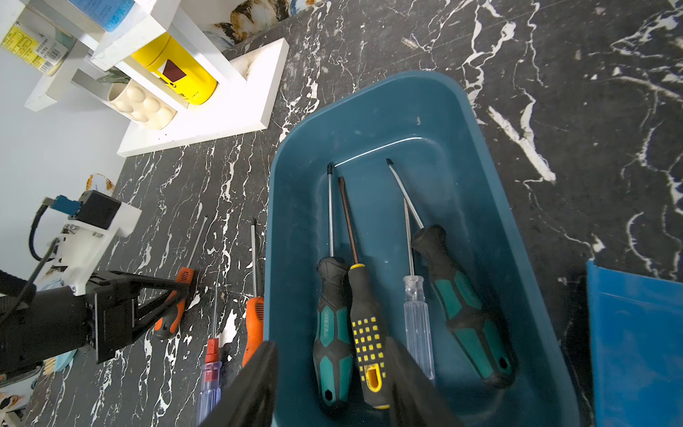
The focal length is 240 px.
(1) In terms of depth, which comes first from the camera: the spot at 269,159 or the spot at 49,352?
A. the spot at 269,159
B. the spot at 49,352
Solution: B
(2) The spot at 494,380 and the spot at 206,99: distance?
A. 21.5 inches
B. 14.4 inches
C. 32.2 inches
Solution: A
(3) How far does the spot at 206,99 lie from the point of view of this shot?
A. 29.6 inches
B. 17.9 inches
Solution: B
